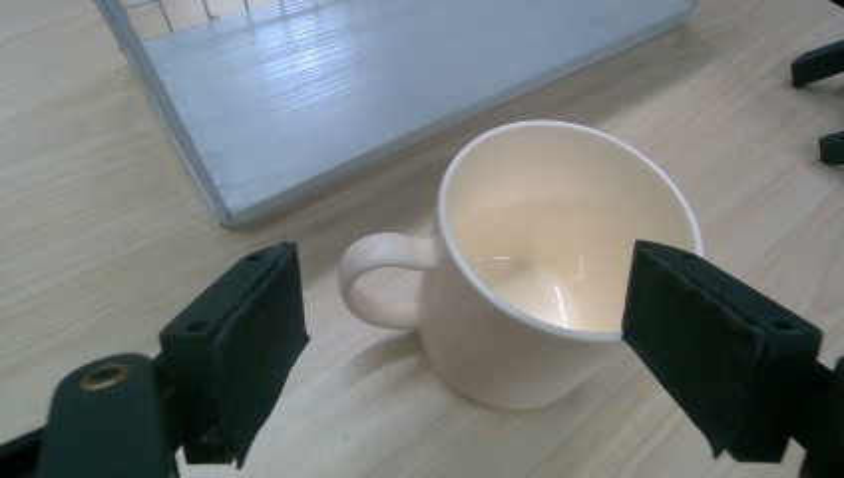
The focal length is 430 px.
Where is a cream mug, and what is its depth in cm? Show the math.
Pixel: (554, 194)
Edge pixels: (424, 350), (646, 159)
Apparent size = √((646 − 424)² + (350 − 159)²) = 293 px
True size ≈ 11.7 cm
Depth = focal length × true size ÷ apparent size = 430 × 11.7 ÷ 293 = 17.2 cm
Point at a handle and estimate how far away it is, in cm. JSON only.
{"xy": [389, 249], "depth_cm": 13.6}
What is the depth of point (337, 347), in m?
0.196
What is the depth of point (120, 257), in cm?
20.8
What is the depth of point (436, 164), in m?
0.258
